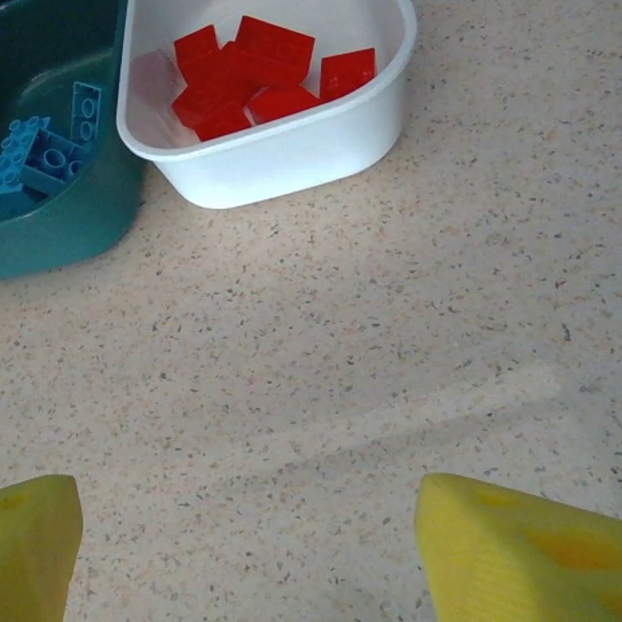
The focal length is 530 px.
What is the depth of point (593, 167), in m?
0.25
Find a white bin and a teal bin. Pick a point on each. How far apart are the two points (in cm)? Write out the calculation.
White bin: pixel (312, 147), depth ~ 26.4 cm
Teal bin: pixel (12, 67), depth ~ 44.5 cm
Difference across the image ~ 26.2 cm
Depth difference = 44.5 - 26.4 = 18.1 cm
Straight-line distance = sqrt(difference across the image**2 + depth difference**2) = sqrt(26.2**2 + 18.1**2) = 31.8 cm
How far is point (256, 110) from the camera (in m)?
0.33
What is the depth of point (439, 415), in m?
0.23
